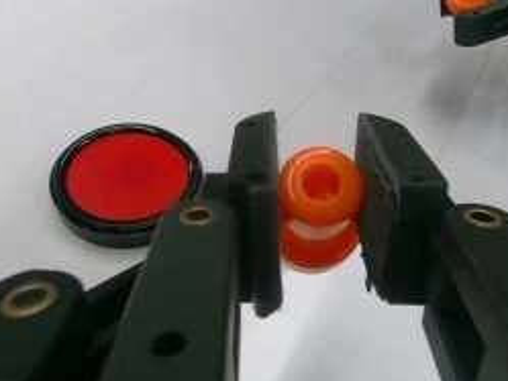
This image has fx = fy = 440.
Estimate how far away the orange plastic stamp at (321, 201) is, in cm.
10.5
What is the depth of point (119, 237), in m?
0.189
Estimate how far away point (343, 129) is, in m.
0.275
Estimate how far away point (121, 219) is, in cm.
19.2
